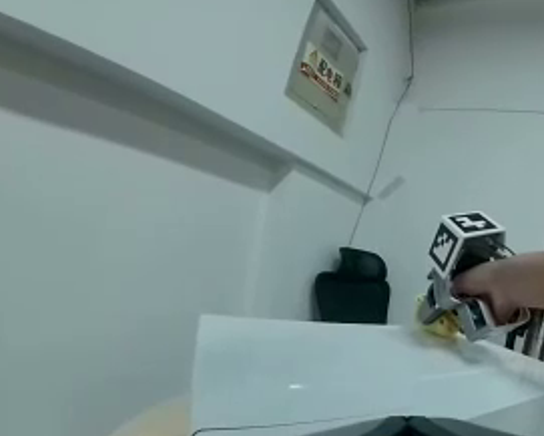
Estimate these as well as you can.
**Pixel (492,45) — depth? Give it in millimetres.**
Close to 1510 millimetres.

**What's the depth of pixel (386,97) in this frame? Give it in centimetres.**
178.8 centimetres, roughly.

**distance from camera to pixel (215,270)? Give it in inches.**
About 49.7 inches from the camera.

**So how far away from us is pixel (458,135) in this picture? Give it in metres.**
Approximately 1.570 metres.

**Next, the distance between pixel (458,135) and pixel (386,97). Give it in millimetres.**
511 millimetres

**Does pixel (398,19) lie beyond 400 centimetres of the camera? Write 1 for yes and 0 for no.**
0

